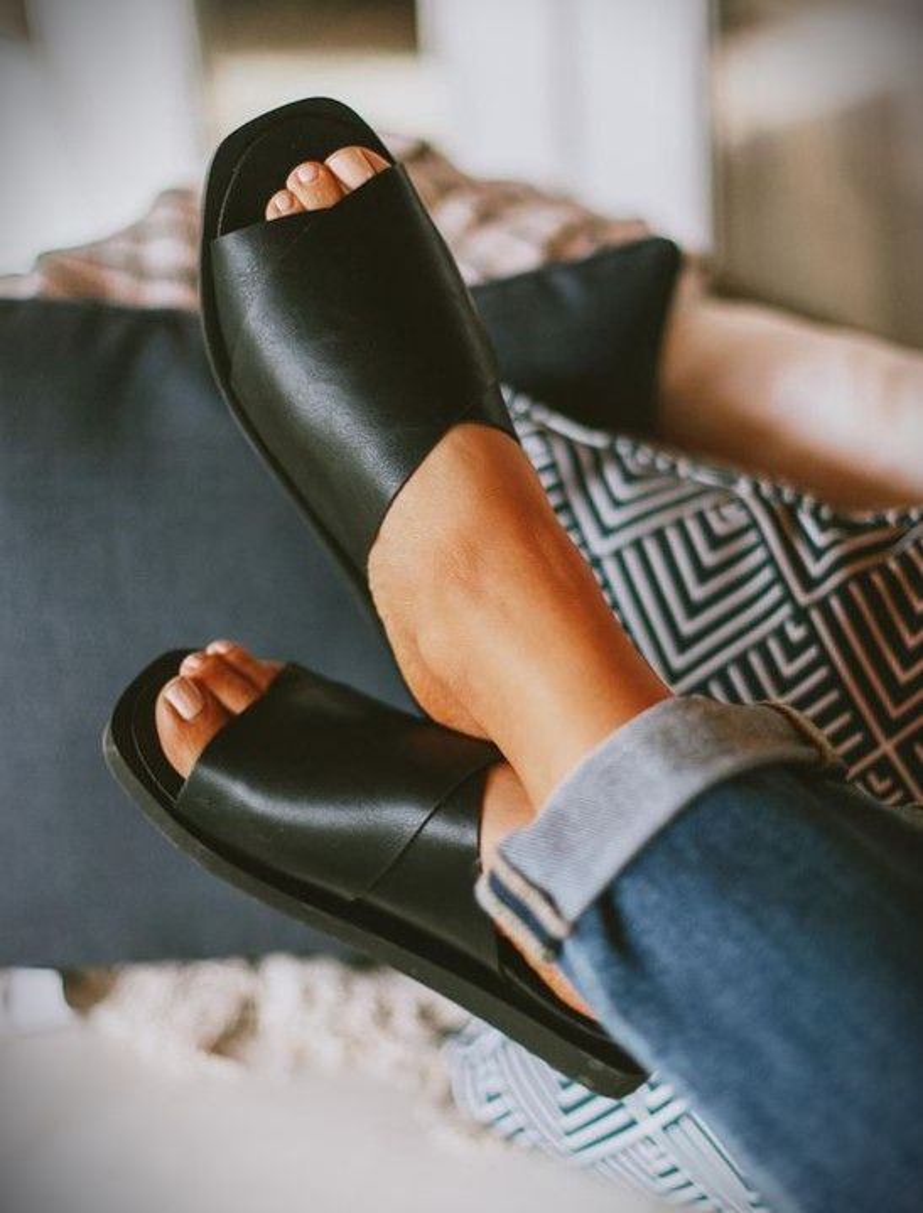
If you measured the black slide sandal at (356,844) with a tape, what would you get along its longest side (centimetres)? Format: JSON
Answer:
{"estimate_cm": 25.6}
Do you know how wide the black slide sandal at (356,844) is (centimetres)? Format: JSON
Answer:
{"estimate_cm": 9.6}
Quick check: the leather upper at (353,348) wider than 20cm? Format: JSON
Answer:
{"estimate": false}
